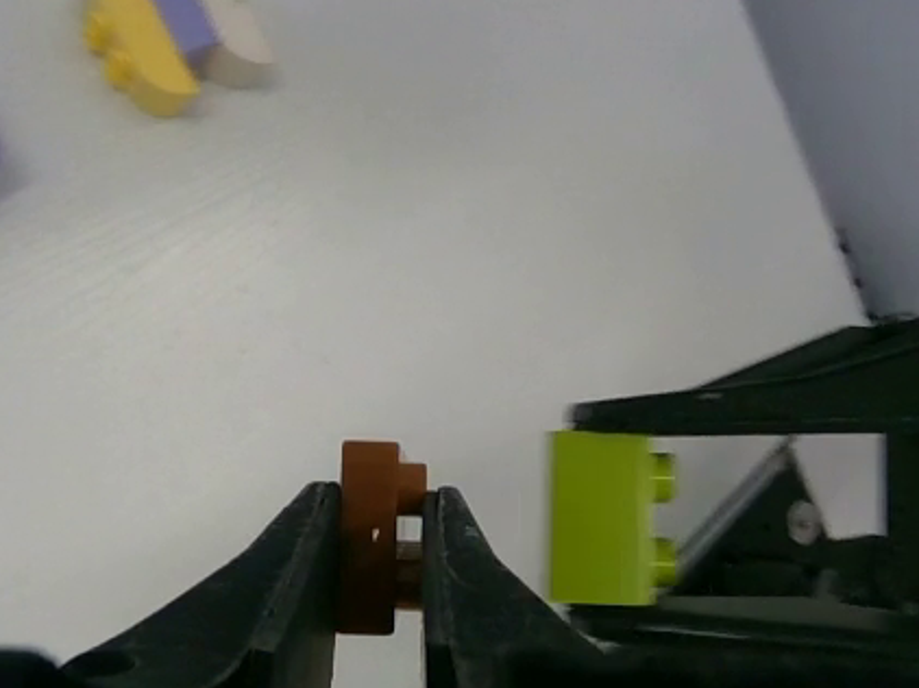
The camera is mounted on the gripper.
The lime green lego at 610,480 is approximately 2 cm in width.
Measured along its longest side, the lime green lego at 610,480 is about 3 cm.
